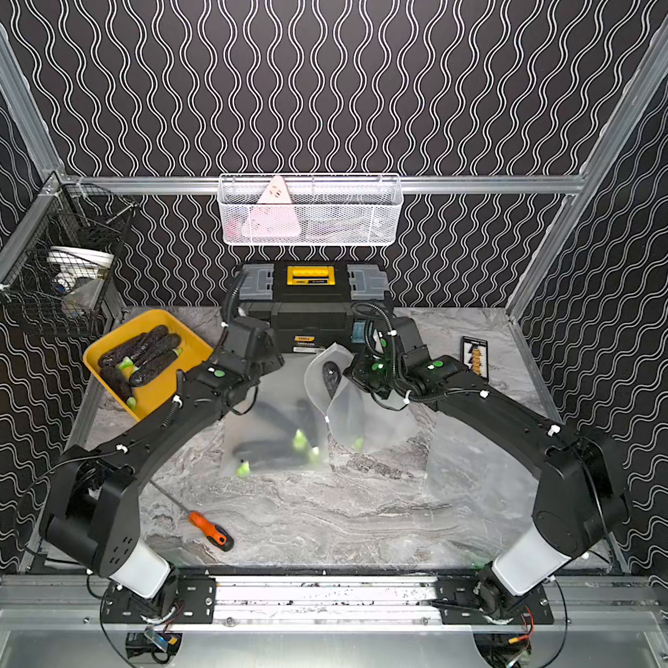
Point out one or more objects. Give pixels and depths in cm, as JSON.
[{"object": "orange handled screwdriver", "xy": [216, 534], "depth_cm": 81.0}, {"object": "pink triangular card", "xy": [274, 215], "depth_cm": 88.3}, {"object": "aluminium base rail", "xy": [24, 603], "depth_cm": 77.3}, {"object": "white tape roll in basket", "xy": [70, 262], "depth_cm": 80.5}, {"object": "black wire corner basket", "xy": [60, 271], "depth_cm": 88.5}]
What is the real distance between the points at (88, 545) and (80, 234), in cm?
75.0
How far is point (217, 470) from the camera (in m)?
0.909
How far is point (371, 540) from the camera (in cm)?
83.0
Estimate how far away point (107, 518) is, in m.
0.434
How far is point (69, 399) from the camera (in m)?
1.025
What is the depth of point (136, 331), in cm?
111.8
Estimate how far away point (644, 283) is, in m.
1.158
